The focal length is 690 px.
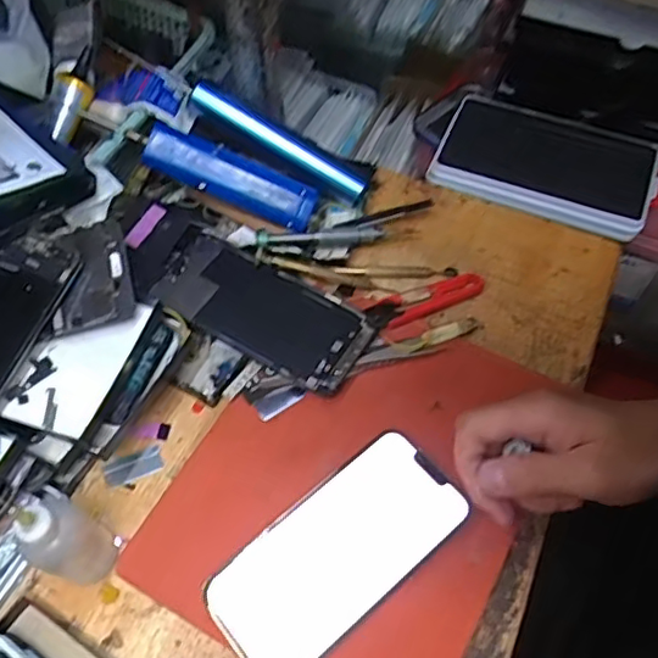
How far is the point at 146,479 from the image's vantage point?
0.449 m

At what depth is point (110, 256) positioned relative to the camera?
0.442 m

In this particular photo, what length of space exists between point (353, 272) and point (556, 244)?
16.1cm

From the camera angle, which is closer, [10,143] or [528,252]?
[10,143]

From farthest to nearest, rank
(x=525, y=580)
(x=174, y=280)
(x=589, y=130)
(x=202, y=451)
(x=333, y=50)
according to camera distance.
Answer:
(x=333, y=50) > (x=589, y=130) > (x=174, y=280) > (x=202, y=451) > (x=525, y=580)

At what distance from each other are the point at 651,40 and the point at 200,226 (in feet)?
1.181

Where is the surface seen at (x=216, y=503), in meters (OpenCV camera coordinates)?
(-0.071, 0.110, 0.434)

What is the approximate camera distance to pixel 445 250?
0.537m

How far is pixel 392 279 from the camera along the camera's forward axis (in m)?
0.521

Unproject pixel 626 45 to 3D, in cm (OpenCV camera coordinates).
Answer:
(22.4, -21.3, 52.0)

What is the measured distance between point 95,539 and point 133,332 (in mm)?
126

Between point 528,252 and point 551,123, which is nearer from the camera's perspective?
point 528,252

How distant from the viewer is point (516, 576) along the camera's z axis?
412 millimetres

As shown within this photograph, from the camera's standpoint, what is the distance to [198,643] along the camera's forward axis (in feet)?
1.303

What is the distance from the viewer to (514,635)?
1.301 feet

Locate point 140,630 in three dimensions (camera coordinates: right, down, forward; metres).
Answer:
(-0.109, 0.175, 0.402)

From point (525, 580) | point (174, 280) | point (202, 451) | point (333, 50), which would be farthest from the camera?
point (333, 50)

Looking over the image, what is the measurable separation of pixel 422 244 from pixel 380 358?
0.109 m

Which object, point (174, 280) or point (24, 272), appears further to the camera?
point (174, 280)

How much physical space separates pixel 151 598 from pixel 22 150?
30.7cm

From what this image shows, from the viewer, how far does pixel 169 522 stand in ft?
1.414

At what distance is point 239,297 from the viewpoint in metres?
0.500

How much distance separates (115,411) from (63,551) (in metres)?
0.086
